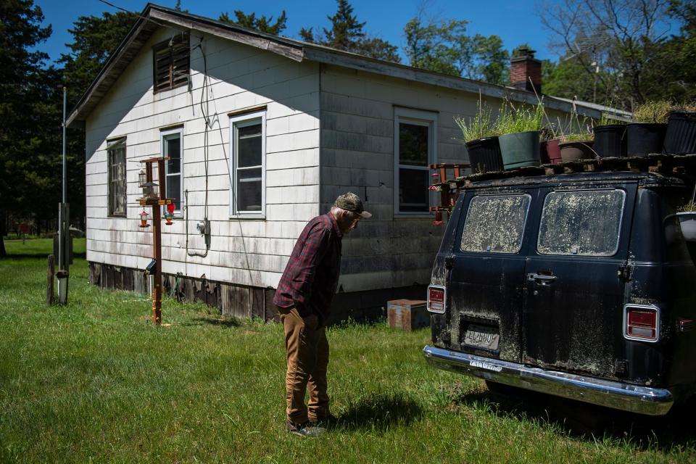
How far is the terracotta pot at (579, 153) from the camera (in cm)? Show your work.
Edge pixels: (560, 154), (594, 151)
Real size ≈ 30.9 cm
Size in the image = √((594 − 560)² + (154 − 151)²) = 34 px
Focal length ≈ 610 px
Distance = focal length × real size / size in the image = 610 × 30.9 / 34 = 554.4 cm
